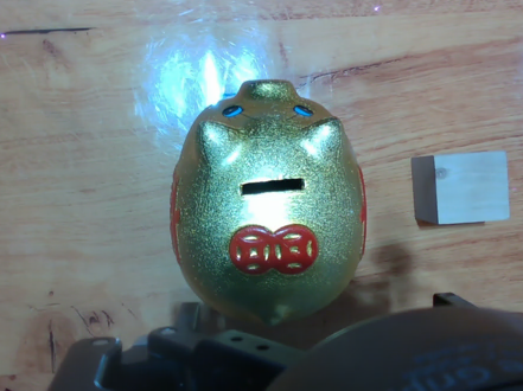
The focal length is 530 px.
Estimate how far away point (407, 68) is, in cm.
42.3
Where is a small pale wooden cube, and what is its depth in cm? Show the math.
Location: (461, 187)
Edge pixels: (458, 154), (463, 223)
Size in the image = sqrt((463 - 458)**2 + (223 - 154)**2) = 69 px
Actual size ~ 4.8 cm
Depth = focal length * actual size / size in the image = 530 * 4.8 / 69 = 36.9 cm
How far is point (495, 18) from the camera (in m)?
0.42
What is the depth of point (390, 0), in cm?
42.1
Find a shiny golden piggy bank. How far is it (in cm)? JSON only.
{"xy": [268, 194], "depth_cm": 30.8}
